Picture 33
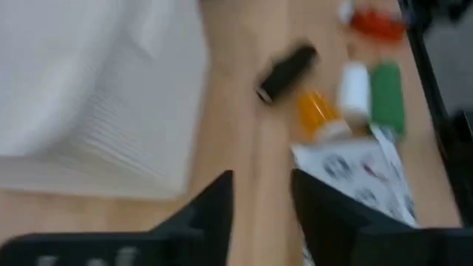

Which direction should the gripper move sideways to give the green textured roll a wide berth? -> left
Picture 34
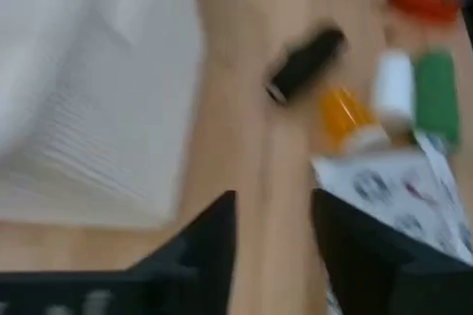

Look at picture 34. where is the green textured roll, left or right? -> right
